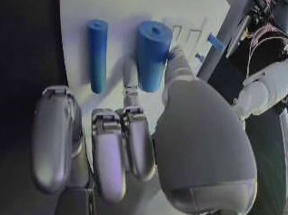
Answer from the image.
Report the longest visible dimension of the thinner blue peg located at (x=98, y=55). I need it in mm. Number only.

49

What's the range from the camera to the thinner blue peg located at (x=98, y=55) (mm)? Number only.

80

